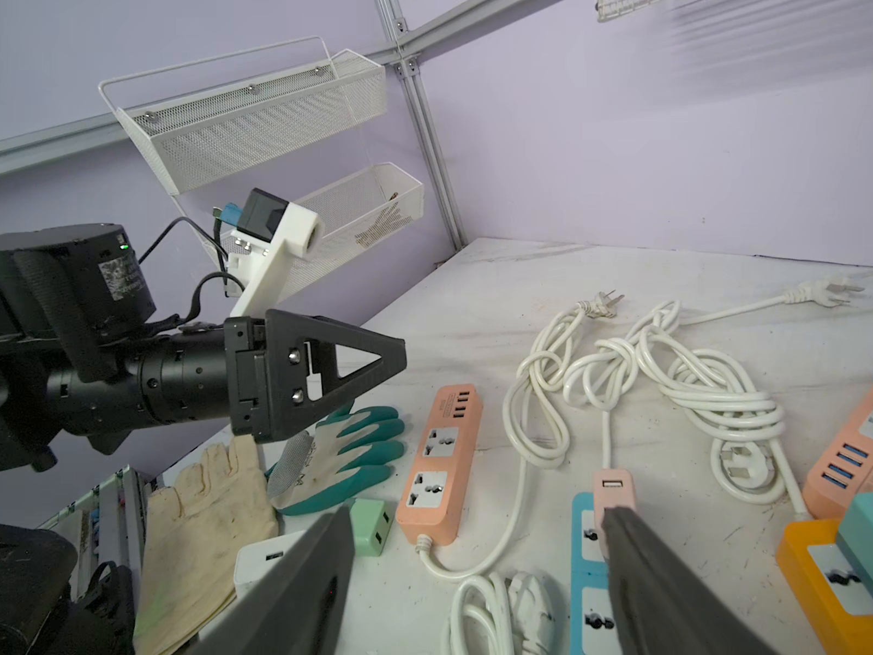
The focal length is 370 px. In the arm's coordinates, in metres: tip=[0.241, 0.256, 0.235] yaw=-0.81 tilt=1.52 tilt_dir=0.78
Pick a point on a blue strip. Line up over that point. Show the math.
Blue strip: pixel (584, 566)
Spot straight below the gripper: below the image
Error right in the image ~ 0.025 m
Error up in the image ~ 0.085 m
Image right, in the arm's axes = (cos(yaw), sin(yaw)) = (cos(-0.81), sin(-0.81)) = (0.689, -0.724)
Image up, in the arm's axes = (-sin(yaw), cos(yaw)) = (0.724, 0.689)
Move = error right * image right + error up * image up = 0.025 * (0.689, -0.724) + 0.085 * (0.724, 0.689) = (0.079, 0.040) m
Goal = tip + move = (0.241, 0.256) + (0.079, 0.040) = (0.320, 0.296) m
Distance to move = sqrt(0.079**2 + 0.040**2) = 0.089 m
Lined up before the move (within 0.02 m)? 0.089 >= 0.02, so no
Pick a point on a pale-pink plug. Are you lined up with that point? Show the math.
Pale-pink plug: pixel (612, 488)
Spot straight below the gripper: below the image
Error right in the image ~ 0.058 m
Error up in the image ~ 0.124 m
Image right, in the arm's axes = (cos(yaw), sin(yaw)) = (cos(-0.81), sin(-0.81)) = (0.689, -0.724)
Image up, in the arm's axes = (-sin(yaw), cos(yaw)) = (0.724, 0.689)
Move = error right * image right + error up * image up = 0.058 * (0.689, -0.724) + 0.124 * (0.724, 0.689) = (0.130, 0.043) m
Goal = tip + move = (0.241, 0.256) + (0.130, 0.043) = (0.371, 0.299) m
Distance to move = sqrt(0.130**2 + 0.043**2) = 0.137 m
Lined up (within 0.02 m)? 0.137 >= 0.02, so no
